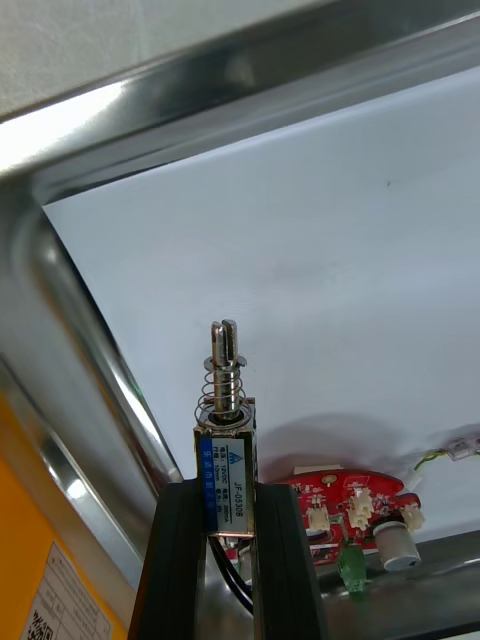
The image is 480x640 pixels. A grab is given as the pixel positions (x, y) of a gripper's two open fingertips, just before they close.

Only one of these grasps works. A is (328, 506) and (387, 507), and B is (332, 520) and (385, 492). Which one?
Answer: A

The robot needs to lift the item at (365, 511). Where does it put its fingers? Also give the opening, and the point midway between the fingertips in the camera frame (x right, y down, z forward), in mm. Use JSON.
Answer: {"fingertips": [[325, 508], [391, 503]], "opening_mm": 28, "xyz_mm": [53, 82, 162]}

